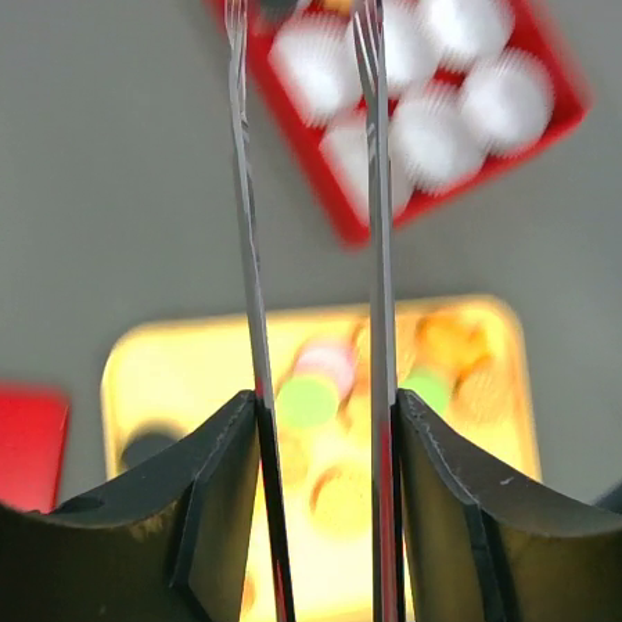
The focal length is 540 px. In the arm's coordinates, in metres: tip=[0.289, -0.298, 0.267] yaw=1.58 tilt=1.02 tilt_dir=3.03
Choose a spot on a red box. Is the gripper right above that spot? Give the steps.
Red box: pixel (532, 35)
Spot straight below the gripper: (268, 408)
Gap right in the picture ≈ 0.196 m
Gap up in the picture ≈ 0.281 m
Picture right, in the arm's axes = (cos(yaw), sin(yaw)) = (cos(1.58), sin(1.58)) = (-0.009, 1.000)
Picture up, in the arm's axes = (-sin(yaw), cos(yaw)) = (-1.000, -0.009)
Move = gap right × picture right + gap up × picture up = 0.196 × (-0.009, 1.000) + 0.281 × (-1.000, -0.009) = (-0.283, 0.193) m
New position = tip + move = (0.289, -0.298) + (-0.283, 0.193) = (0.006, -0.105) m
Length of the move = √((-0.283)² + 0.193²) = 0.343 m
Lined up (within 0.02 m)? 0.343 ≥ 0.02, so no
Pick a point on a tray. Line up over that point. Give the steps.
Tray: pixel (169, 373)
Spot straight below the gripper: (268, 408)
Gap right in the picture ≈ -0.070 m
Gap up in the picture ≈ 0.025 m
Picture right, in the arm's axes = (cos(yaw), sin(yaw)) = (cos(1.58), sin(1.58)) = (-0.009, 1.000)
Picture up, in the arm's axes = (-sin(yaw), cos(yaw)) = (-1.000, -0.009)
Move = gap right × picture right + gap up × picture up = -0.070 × (-0.009, 1.000) + 0.025 × (-1.000, -0.009) = (-0.024, -0.070) m
New position = tip + move = (0.289, -0.298) + (-0.024, -0.070) = (0.265, -0.368) m
Length of the move = √((-0.024)² + (-0.070)²) = 0.074 m
Lined up to begin with (within 0.02 m)? 0.074 ≥ 0.02, so no
